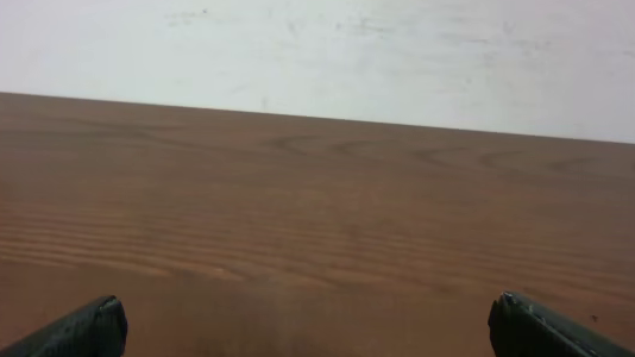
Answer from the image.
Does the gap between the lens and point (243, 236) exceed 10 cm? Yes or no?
yes
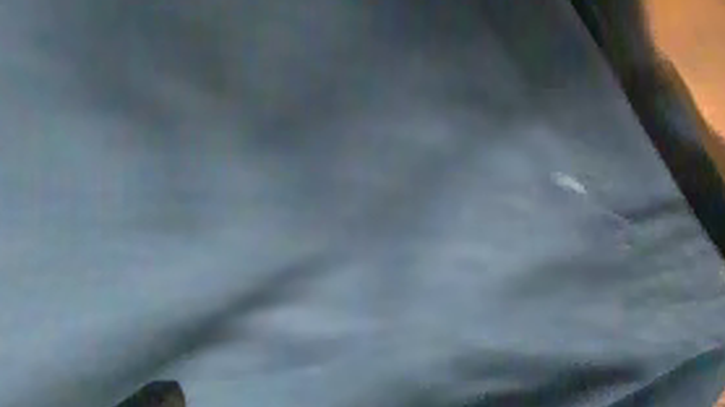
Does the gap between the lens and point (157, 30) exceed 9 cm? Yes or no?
yes
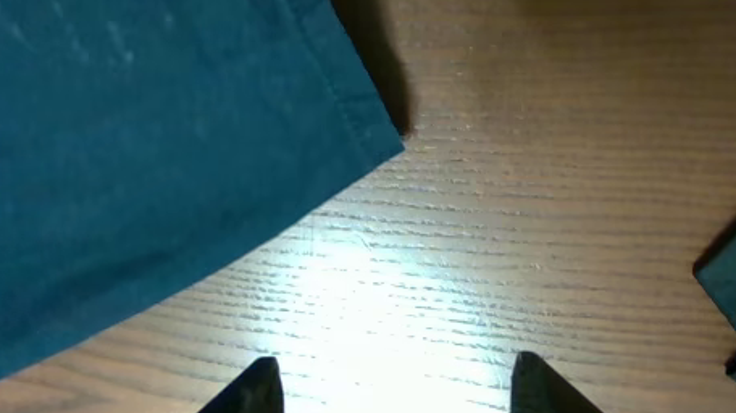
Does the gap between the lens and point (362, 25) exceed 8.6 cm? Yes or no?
yes
